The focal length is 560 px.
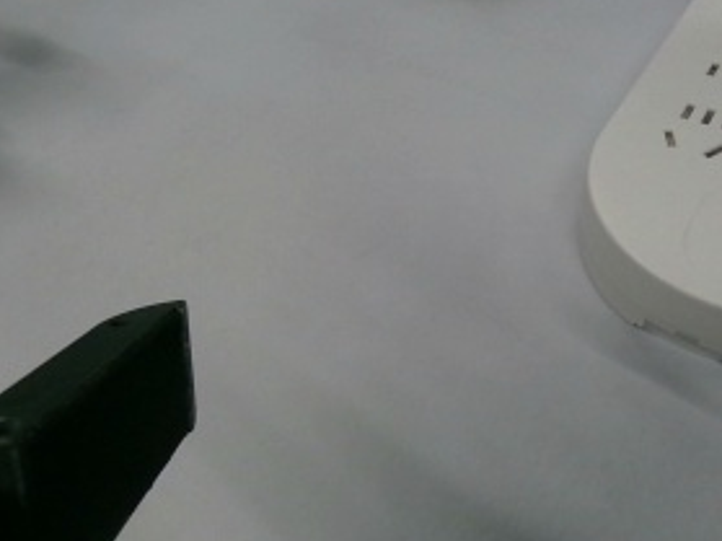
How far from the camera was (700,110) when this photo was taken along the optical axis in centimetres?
17.3

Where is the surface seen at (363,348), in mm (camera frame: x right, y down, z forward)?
(1, 26, 186)

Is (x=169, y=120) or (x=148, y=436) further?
(x=169, y=120)

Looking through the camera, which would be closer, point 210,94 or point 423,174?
point 423,174

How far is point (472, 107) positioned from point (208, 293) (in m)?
0.14

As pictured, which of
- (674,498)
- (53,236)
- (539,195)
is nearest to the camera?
(674,498)

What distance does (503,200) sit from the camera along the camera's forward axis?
20.8 centimetres

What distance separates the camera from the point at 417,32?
286mm

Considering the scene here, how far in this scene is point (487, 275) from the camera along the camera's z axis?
0.19 meters

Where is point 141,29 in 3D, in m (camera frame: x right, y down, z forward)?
(-0.133, -0.146, 0.353)

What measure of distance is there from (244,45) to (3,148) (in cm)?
13.6

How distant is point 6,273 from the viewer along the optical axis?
0.815 ft

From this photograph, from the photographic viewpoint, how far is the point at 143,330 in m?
0.08

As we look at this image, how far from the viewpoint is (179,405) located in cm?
8.7

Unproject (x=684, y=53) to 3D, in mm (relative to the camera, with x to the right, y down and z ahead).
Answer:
(115, -77, 191)

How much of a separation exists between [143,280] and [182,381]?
0.497 feet

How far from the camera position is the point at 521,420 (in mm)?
159

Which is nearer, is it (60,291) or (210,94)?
(60,291)

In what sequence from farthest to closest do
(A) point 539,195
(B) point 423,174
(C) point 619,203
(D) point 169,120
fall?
(D) point 169,120
(B) point 423,174
(A) point 539,195
(C) point 619,203

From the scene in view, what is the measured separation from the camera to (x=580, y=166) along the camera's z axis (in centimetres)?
20.9

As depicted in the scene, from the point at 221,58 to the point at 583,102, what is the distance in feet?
0.63

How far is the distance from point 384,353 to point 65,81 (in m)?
0.27

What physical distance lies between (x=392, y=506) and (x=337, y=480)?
0.02m
